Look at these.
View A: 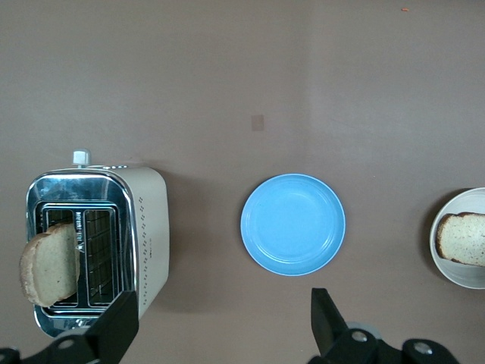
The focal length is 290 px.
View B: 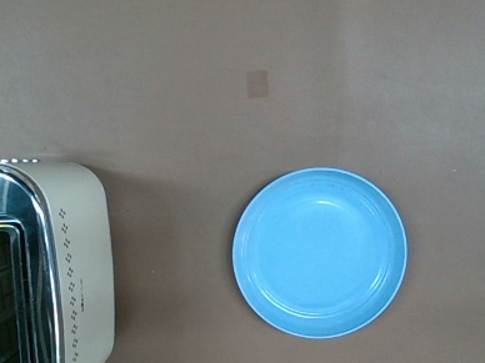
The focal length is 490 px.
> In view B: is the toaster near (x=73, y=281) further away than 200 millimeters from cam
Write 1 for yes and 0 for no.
1
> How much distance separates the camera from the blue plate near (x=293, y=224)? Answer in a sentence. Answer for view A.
In camera coordinates, the blue plate near (x=293, y=224) has a depth of 571 millimeters.
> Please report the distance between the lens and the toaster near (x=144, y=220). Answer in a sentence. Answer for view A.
The camera is separated from the toaster near (x=144, y=220) by 439 millimeters.
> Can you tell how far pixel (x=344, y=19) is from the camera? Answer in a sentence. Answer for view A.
The range from the camera to pixel (x=344, y=19) is 541 millimeters.
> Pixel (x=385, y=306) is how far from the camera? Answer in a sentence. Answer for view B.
The camera's distance to pixel (x=385, y=306) comes out to 545 millimeters.
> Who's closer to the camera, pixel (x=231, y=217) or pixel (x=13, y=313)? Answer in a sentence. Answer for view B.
Looking at pixel (x=231, y=217) and pixel (x=13, y=313), the camera sits closer to pixel (x=13, y=313).
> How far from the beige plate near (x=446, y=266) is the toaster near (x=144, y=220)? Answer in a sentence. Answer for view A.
Taking depth into account, the toaster near (x=144, y=220) and the beige plate near (x=446, y=266) are 567 millimeters apart.
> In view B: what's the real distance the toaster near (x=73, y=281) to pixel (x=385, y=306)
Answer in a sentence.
The 3D distance between the toaster near (x=73, y=281) and pixel (x=385, y=306) comes to 342 millimeters.
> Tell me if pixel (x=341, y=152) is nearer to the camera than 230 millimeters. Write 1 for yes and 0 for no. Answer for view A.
0
